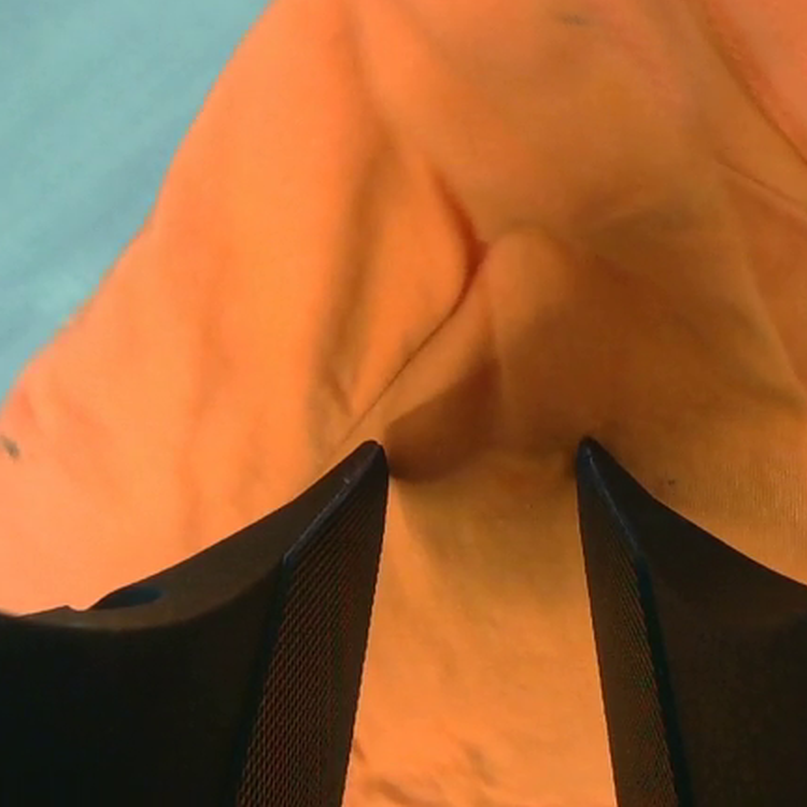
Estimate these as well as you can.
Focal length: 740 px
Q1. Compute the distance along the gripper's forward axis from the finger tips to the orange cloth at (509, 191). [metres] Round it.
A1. 0.04 metres ahead.

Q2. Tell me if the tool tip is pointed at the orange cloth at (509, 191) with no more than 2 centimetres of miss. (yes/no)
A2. no

